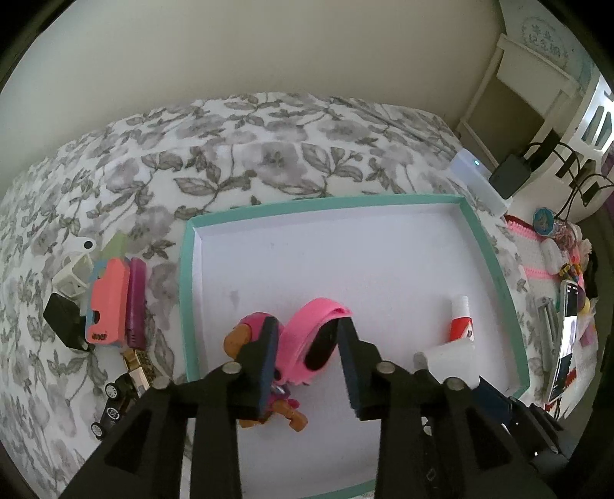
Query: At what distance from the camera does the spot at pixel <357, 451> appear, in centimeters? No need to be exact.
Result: approx. 13 cm
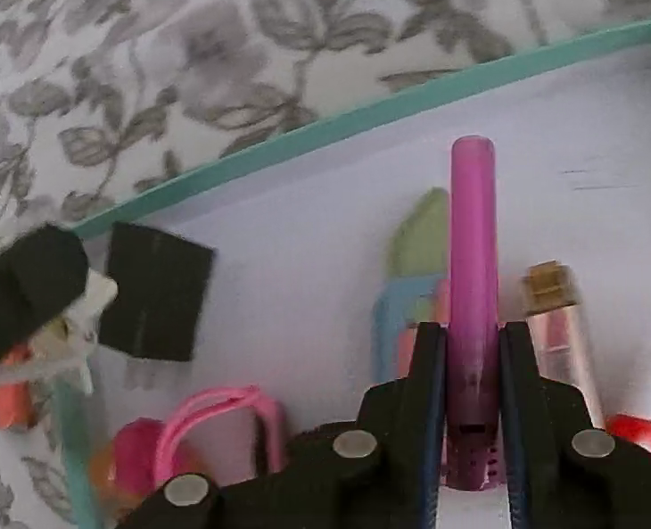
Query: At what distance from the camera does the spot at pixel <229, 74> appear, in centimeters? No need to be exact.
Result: approx. 26 cm
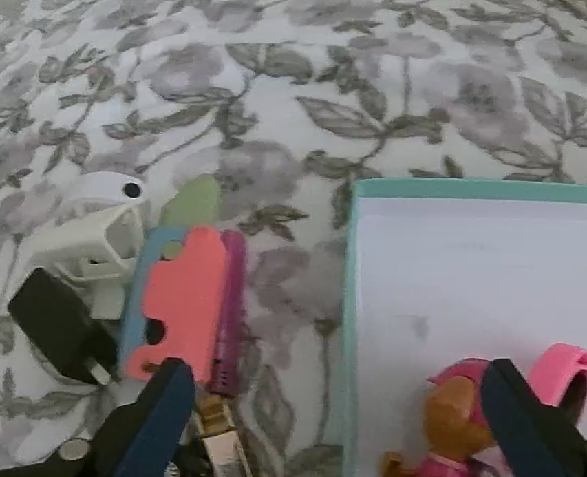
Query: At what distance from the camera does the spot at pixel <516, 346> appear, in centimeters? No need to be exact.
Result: approx. 17 cm
